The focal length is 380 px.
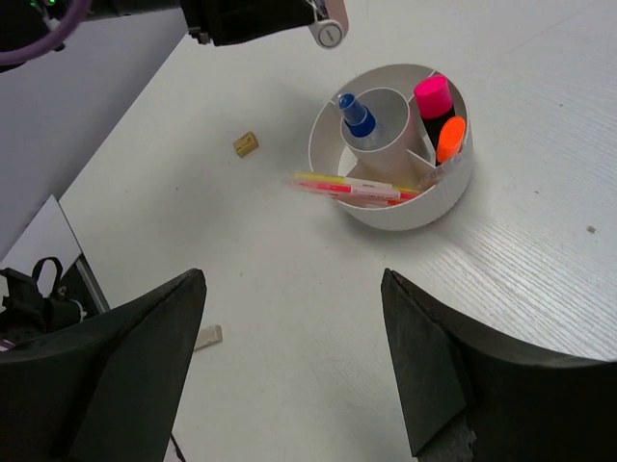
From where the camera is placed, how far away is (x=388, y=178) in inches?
13.62

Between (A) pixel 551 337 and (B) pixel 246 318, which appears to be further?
(B) pixel 246 318

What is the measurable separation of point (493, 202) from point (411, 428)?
317 millimetres

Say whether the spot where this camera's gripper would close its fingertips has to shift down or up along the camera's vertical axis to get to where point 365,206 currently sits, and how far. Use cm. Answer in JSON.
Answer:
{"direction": "up", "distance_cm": 4.4}

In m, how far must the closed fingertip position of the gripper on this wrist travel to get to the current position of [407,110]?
0.222

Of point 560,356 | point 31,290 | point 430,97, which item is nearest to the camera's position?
point 560,356

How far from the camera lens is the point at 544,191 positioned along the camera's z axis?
355 millimetres

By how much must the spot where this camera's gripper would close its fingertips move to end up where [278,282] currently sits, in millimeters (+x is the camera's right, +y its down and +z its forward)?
(-31, 39, 311)

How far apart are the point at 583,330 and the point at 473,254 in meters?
0.108

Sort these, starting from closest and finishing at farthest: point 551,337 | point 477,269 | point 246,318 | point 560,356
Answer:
point 560,356 → point 551,337 → point 477,269 → point 246,318

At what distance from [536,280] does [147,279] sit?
50.4 cm

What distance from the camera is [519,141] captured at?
0.378m

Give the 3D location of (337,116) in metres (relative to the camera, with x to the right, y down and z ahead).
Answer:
(0.030, -0.125, 0.392)

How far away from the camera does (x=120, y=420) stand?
0.277 feet

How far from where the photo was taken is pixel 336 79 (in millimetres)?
505

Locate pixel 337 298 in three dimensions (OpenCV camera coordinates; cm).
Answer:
(3.2, 6.9, 42.1)

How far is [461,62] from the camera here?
430 millimetres

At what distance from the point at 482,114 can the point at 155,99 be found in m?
0.557

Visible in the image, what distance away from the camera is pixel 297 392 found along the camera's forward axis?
1.349 feet

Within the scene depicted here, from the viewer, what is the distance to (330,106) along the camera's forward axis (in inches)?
15.04

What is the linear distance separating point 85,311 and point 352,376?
1.474ft

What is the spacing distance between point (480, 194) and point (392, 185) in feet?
0.332

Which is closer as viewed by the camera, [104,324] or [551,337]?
[104,324]

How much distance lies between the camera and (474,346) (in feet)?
0.250

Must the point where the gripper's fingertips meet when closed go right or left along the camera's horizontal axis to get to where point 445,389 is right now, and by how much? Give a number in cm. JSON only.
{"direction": "right", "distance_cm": 3.7}

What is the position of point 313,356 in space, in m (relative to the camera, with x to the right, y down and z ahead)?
(0.005, 0.132, 0.414)
